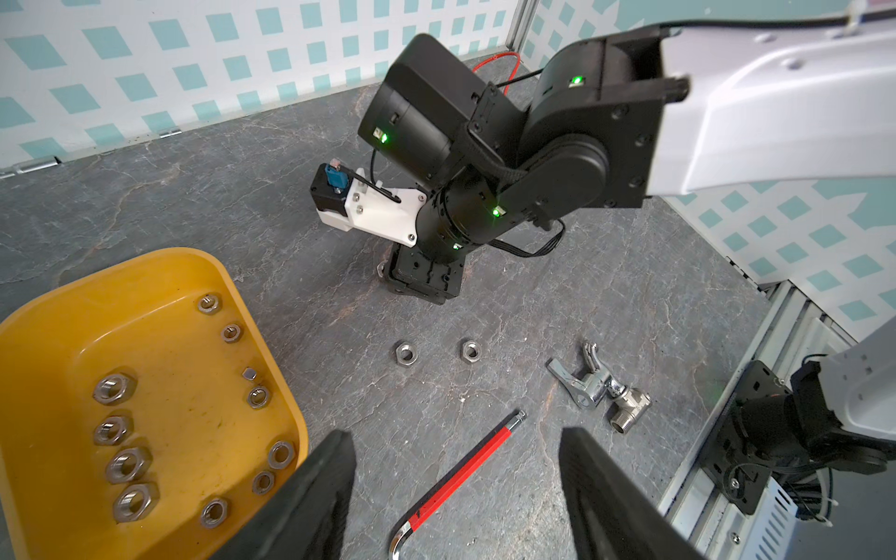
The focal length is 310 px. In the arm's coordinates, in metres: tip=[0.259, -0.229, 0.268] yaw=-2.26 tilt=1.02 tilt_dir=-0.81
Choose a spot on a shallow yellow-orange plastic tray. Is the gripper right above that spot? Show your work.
Shallow yellow-orange plastic tray: at (119, 321)
Going straight down, the gripper lands at: (400, 464)
Offset right in the image: about -0.285 m
Offset up in the image: about 0.113 m
Image right, in the arm's axes = (cos(yaw), sin(yaw)) = (cos(-2.26), sin(-2.26)) = (-0.636, -0.772)
Image up, in the arm's axes = (-sin(yaw), cos(yaw)) = (0.772, -0.636)
Move = offset right * image right + offset up * image up = -0.285 * (-0.636, -0.772) + 0.113 * (0.772, -0.636) = (0.268, 0.148) m
Target = tip + move = (0.259, -0.229) + (0.268, 0.148) = (0.527, -0.081) m
Length of the move = sqrt(0.268^2 + 0.148^2) = 0.306 m
Lined up (within 0.02 m)? 0.306 >= 0.02, so no
